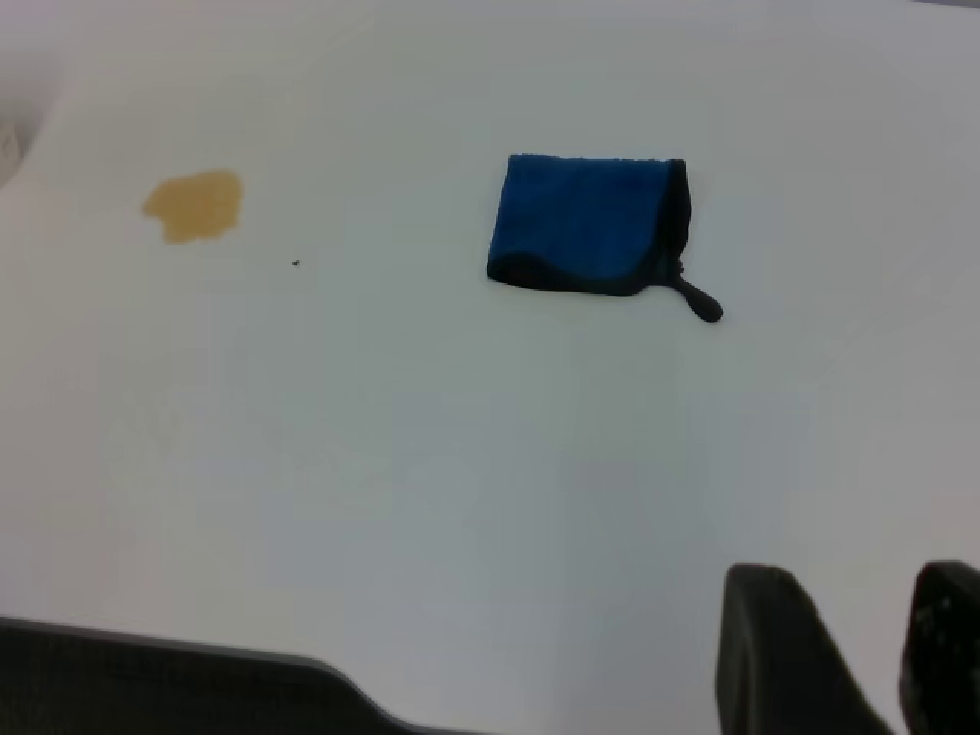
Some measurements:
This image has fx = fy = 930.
Question: Would a 10 centimetres slot accommodate the stain seen at x=195, y=205 widthwise? (Y/N)
Answer: Y.

Question: Tell me the distance between the blue rag seen at x=587, y=225 and the stain seen at x=195, y=205.
Answer: 26.0 centimetres.

Question: Quick one: depth of the stain seen at x=195, y=205?
Answer: 62.2 centimetres.

